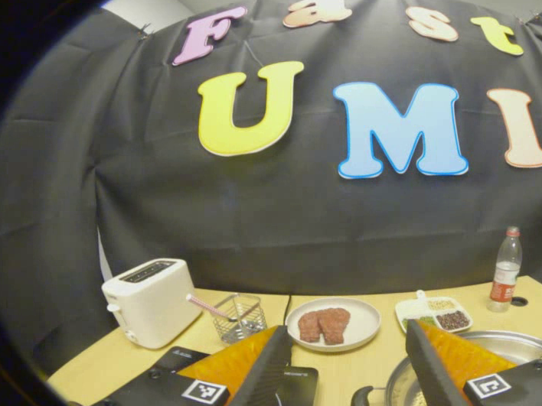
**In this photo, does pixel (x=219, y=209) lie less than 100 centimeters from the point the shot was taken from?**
yes

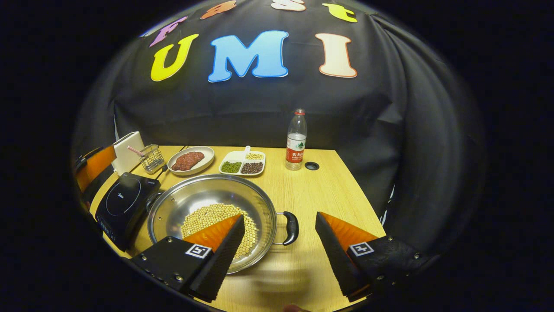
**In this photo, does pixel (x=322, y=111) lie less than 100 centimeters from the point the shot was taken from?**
yes

